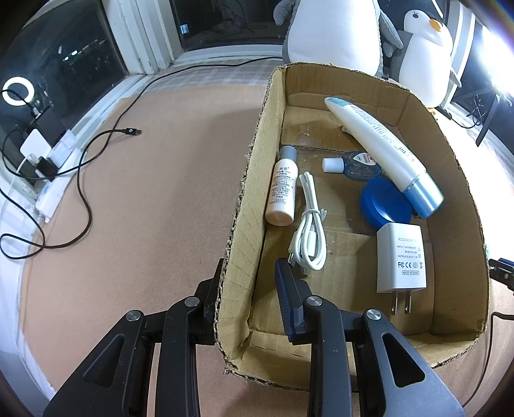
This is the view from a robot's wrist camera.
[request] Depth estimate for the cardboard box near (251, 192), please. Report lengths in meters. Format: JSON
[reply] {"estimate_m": 0.101}
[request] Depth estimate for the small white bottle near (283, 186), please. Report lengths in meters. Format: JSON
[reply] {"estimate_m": 0.138}
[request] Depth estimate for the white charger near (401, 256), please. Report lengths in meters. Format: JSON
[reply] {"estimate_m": 0.099}
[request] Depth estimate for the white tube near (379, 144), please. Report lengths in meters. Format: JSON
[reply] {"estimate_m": 0.126}
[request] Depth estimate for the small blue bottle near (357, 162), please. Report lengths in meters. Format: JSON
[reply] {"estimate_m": 0.149}
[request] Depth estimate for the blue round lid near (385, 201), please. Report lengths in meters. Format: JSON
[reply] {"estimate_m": 0.129}
